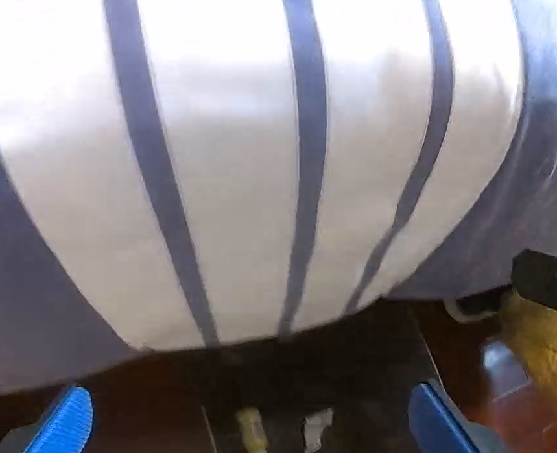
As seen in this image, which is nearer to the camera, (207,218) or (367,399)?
(207,218)

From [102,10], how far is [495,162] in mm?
169

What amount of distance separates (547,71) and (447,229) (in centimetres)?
10.5

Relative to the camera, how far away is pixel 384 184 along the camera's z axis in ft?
0.530

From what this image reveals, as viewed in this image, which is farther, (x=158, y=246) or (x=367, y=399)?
(x=367, y=399)

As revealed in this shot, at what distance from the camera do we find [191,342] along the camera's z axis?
0.805 ft

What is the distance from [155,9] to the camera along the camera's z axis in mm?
99

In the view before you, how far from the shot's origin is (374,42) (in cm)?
12.0

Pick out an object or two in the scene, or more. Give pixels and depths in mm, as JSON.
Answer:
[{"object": "small yellow bottle", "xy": [255, 436], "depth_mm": 434}]

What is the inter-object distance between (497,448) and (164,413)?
45.6 cm

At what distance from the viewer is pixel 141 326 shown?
19.4 centimetres

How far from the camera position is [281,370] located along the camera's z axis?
0.490m

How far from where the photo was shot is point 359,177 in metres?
0.153

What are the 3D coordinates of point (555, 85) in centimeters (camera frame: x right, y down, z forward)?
(12.9, -7.0, 14.6)

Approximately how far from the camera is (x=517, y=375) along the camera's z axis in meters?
0.546

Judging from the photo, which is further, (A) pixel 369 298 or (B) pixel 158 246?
(A) pixel 369 298

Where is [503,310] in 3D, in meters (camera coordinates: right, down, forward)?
(0.310, 0.105, 0.476)

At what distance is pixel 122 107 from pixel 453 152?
129 mm
